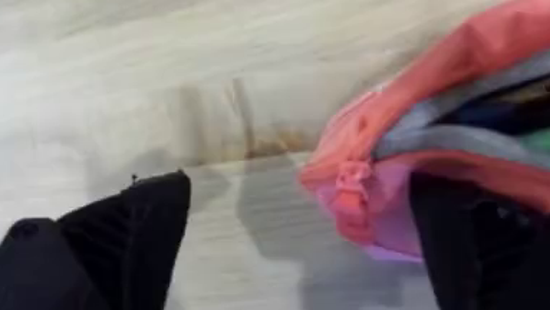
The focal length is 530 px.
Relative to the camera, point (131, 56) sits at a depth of 32 centimeters.
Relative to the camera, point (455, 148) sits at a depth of 21 centimeters.
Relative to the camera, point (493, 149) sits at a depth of 21 centimeters.
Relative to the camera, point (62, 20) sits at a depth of 34 centimeters.
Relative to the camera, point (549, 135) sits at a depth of 21 centimeters.
